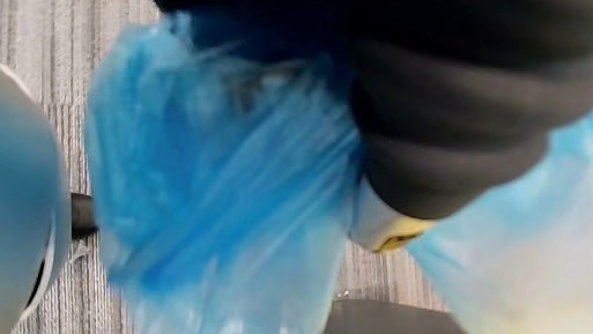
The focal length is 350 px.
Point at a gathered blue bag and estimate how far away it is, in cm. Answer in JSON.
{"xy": [224, 142], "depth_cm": 9.2}
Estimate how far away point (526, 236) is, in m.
0.143
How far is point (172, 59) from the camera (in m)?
0.087
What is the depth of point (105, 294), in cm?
53.5
